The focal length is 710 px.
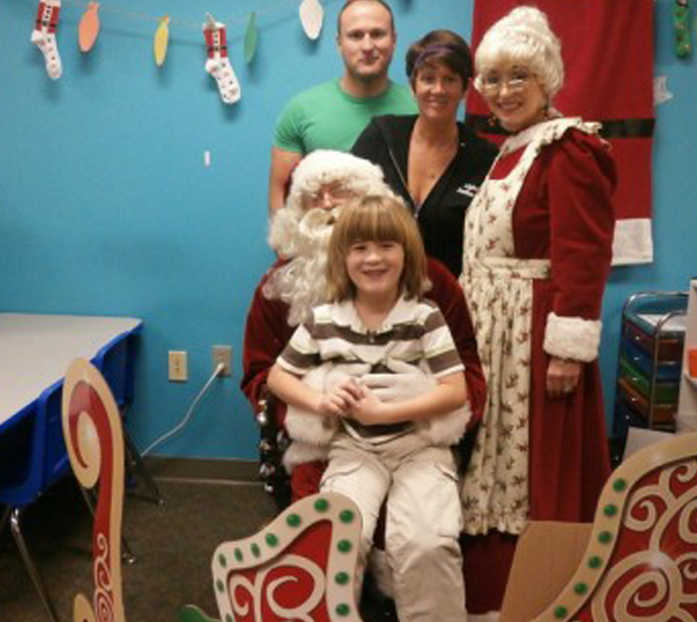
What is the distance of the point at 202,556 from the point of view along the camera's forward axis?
223cm

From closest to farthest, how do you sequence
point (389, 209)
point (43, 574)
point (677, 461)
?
point (677, 461) → point (389, 209) → point (43, 574)

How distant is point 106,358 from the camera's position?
2.29m

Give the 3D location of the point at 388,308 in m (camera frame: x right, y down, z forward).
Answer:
(0.09, -0.01, 1.53)

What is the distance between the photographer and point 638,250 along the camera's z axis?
256 centimetres

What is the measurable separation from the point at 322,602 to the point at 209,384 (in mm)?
1982

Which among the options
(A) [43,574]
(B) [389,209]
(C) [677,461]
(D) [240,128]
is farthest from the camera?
(D) [240,128]

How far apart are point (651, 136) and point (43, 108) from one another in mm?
2160

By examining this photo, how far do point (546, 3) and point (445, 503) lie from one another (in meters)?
1.80

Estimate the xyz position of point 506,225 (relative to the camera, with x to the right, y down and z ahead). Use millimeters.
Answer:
(352, -191, 1581)

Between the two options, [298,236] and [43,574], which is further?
[43,574]

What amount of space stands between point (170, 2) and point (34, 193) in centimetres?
85

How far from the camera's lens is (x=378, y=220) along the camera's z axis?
56.7 inches

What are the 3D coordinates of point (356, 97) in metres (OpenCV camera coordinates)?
(0.02, -0.65, 2.16)

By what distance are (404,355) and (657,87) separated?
1.62 metres

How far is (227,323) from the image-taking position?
2641 millimetres

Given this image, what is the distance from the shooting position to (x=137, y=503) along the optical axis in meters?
2.55

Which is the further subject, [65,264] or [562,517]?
[65,264]

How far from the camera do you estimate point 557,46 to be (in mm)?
1545

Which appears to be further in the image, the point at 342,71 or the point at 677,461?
the point at 342,71

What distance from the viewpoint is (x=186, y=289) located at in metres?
2.63

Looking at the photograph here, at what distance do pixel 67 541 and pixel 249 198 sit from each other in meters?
1.30

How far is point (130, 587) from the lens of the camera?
6.76 ft
